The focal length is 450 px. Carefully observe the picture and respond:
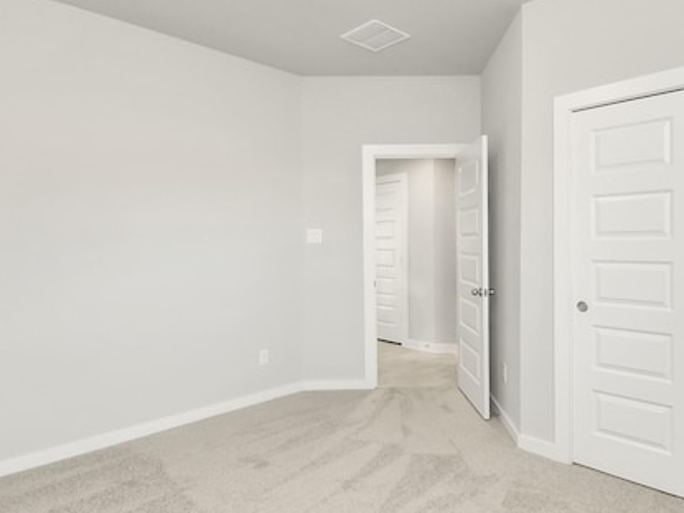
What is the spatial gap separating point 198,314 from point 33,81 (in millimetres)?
1750

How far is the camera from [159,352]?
328cm

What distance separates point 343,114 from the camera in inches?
159

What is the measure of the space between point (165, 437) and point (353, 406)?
133 centimetres

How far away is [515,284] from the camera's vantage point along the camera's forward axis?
2.84 meters

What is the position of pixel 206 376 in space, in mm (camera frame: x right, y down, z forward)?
(-994, 900, 3510)

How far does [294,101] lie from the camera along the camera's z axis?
158 inches

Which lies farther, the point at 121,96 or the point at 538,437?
the point at 121,96

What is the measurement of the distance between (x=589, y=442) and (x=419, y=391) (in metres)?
1.65

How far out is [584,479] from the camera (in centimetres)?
232

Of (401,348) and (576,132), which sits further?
(401,348)

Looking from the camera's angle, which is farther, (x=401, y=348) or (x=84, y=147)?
(x=401, y=348)

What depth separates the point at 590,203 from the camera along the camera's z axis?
240cm

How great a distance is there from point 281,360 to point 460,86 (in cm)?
283

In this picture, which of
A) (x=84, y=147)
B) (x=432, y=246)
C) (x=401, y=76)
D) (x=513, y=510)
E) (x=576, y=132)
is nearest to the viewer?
(x=513, y=510)

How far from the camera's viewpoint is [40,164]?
282 centimetres

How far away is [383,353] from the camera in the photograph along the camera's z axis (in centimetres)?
546

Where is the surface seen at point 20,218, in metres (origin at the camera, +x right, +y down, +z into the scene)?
(-1.81, -0.22, 2.76)

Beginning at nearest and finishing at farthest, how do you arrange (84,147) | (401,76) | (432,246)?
1. (84,147)
2. (401,76)
3. (432,246)

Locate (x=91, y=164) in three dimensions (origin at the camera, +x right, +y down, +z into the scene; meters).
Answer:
(-1.56, -0.58, 3.01)

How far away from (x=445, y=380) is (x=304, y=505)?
2.36 m

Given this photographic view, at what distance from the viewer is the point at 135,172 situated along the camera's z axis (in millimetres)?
3180

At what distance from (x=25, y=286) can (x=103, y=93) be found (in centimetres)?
127
